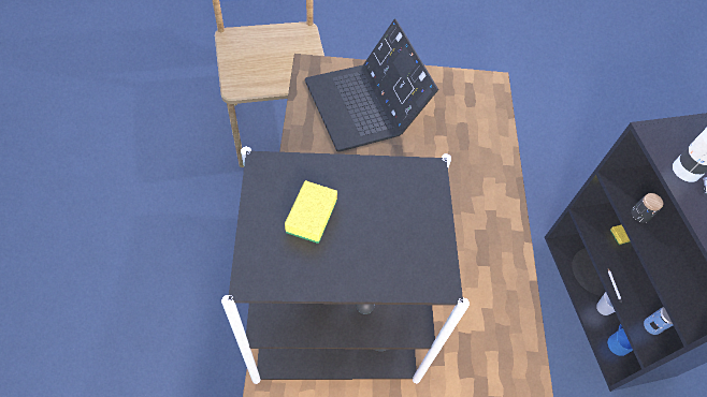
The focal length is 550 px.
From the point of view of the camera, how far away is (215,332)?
213.0 centimetres

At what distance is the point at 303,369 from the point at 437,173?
24.12 inches

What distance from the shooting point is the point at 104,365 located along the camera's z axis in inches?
80.35

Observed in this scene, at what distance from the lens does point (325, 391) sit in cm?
131.8

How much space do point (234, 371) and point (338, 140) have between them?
38.64 inches

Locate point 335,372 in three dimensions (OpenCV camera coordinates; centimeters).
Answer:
(-4.2, 42.6, 133.2)

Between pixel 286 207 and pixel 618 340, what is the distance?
1.777 meters

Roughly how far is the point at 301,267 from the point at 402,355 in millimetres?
555

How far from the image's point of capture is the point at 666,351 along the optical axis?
6.227 ft

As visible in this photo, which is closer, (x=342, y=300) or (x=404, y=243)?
(x=342, y=300)

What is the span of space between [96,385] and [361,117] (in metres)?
1.358

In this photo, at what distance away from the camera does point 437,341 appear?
3.517 feet

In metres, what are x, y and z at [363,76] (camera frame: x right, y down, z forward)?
(0.036, -0.415, 1.867)

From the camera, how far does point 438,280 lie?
0.934 metres

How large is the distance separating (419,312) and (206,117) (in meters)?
1.865

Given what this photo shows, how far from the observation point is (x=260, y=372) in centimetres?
132.3

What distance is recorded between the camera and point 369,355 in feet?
4.460

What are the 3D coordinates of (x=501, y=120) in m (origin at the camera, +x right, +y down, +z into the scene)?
(0.496, -0.261, 1.818)

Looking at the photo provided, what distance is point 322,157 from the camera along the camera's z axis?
1060 mm
